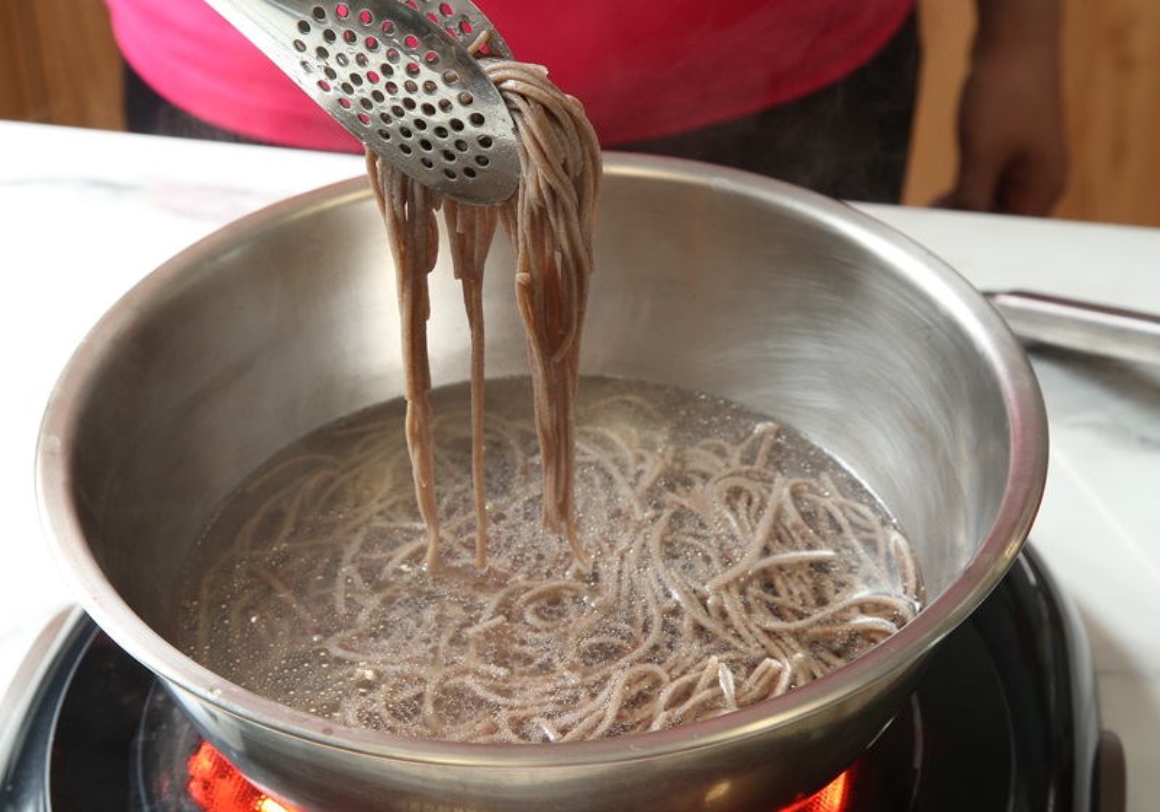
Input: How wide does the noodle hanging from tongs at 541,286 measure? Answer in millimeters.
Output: 53mm
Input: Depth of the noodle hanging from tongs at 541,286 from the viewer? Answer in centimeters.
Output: 54.0cm
